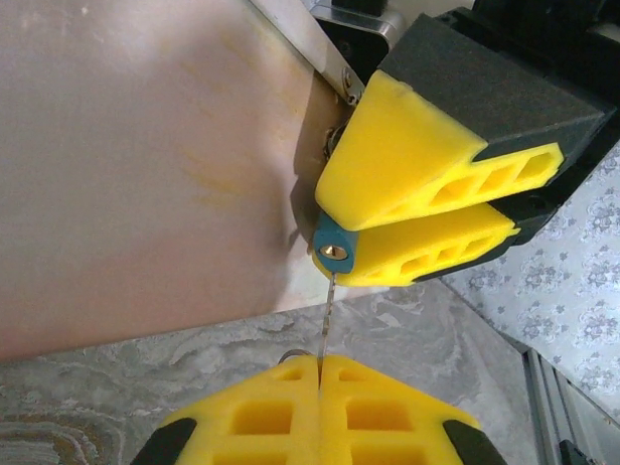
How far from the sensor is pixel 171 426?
0.063 metres

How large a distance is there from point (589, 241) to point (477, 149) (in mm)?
639

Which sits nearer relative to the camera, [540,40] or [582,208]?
[540,40]

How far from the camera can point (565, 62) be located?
0.364 ft

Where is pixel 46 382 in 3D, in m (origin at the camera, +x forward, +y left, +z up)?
(0.184, 0.123, -0.071)

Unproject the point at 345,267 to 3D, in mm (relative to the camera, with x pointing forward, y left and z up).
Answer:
(108, -10, -9)

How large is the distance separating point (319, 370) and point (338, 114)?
7.7 cm

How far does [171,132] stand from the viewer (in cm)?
7.0

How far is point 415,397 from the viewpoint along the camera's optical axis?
0.232ft

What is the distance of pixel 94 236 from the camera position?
0.062 metres

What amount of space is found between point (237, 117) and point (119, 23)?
3.0cm

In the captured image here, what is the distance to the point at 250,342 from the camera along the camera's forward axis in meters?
0.282

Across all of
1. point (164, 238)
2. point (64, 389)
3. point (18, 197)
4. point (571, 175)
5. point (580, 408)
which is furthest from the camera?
point (580, 408)

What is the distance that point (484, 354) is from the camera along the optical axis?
51.5cm

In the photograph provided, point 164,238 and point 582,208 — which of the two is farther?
point 582,208

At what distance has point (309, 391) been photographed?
0.073 metres

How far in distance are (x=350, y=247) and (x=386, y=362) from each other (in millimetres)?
295

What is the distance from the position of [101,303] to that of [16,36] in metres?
0.040

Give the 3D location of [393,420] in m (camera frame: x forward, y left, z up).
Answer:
(0.072, -0.015, -0.035)

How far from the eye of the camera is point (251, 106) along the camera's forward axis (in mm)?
88

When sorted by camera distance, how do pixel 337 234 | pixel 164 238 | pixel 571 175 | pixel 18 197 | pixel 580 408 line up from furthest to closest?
pixel 580 408 > pixel 571 175 > pixel 337 234 > pixel 164 238 > pixel 18 197
